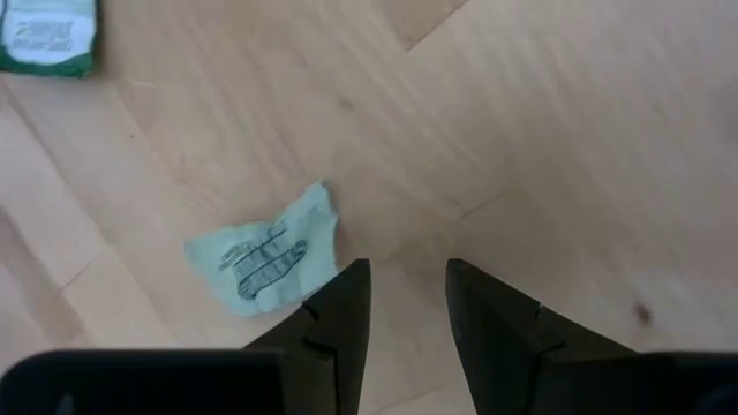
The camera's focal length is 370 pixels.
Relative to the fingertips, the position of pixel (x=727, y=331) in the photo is lower.
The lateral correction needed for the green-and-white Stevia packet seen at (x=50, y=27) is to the left.
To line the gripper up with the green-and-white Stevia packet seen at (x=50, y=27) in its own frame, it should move 12.6 centimetres to the left and 7.1 centimetres up.
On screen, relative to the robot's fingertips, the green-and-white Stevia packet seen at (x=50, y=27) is higher.
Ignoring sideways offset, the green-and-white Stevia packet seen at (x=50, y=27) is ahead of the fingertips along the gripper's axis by 5.2 centimetres.
